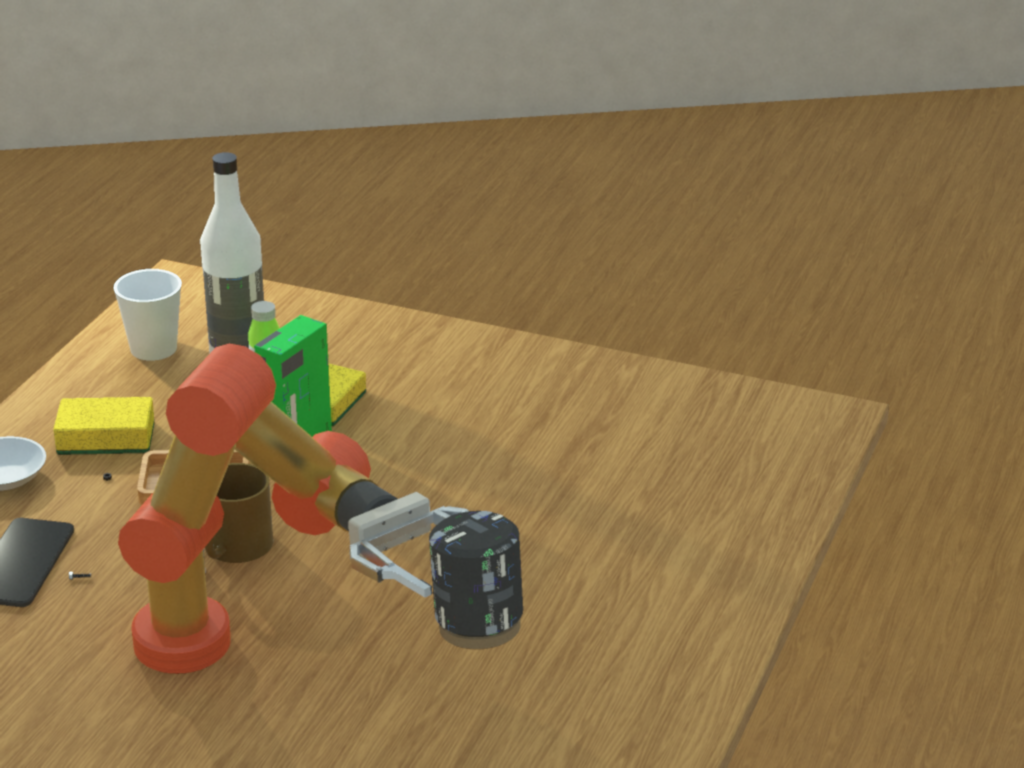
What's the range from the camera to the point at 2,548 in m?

2.55 m

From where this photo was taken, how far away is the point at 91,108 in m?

5.38 m

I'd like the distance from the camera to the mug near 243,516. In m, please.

2.51 m

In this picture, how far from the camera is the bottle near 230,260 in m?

2.80 m

